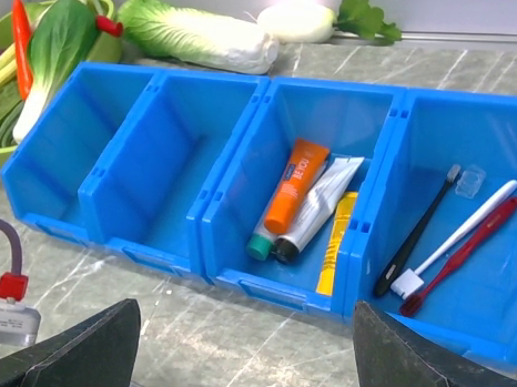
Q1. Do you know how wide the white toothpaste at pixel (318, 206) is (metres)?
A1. ~0.036 metres

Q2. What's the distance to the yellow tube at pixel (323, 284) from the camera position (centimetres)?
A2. ~46.1 centimetres

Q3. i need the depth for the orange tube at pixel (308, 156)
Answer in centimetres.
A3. ~54.4 centimetres

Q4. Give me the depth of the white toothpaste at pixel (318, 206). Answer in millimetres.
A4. ~512 millimetres

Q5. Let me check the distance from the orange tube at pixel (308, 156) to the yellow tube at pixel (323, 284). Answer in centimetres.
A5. ~17.5 centimetres

